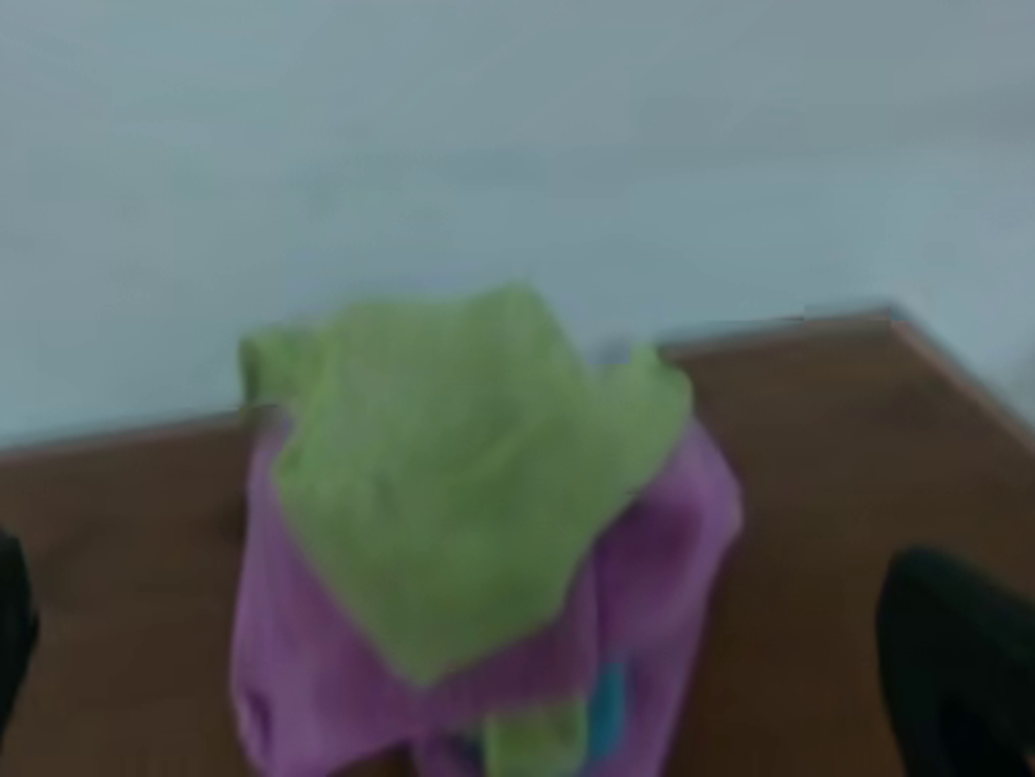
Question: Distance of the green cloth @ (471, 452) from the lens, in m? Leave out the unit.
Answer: 0.334

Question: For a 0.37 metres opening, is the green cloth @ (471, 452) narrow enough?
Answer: yes

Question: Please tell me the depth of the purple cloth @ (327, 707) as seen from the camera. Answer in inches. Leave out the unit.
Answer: 13.3

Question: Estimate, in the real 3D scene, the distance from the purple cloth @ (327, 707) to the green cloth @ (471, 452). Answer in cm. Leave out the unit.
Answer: 11.4

